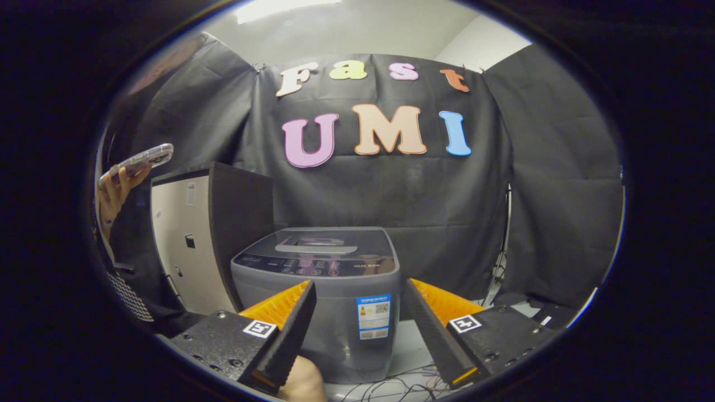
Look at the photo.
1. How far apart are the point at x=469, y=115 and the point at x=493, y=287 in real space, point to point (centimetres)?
approximately 57.6 centimetres
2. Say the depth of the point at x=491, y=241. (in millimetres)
approximately 378 millimetres
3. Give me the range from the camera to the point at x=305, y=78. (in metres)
approximately 0.324 metres
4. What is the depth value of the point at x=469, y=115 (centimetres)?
approximately 33.1 centimetres
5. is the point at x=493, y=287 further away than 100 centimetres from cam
no
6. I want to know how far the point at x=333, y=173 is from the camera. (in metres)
approximately 0.350 metres
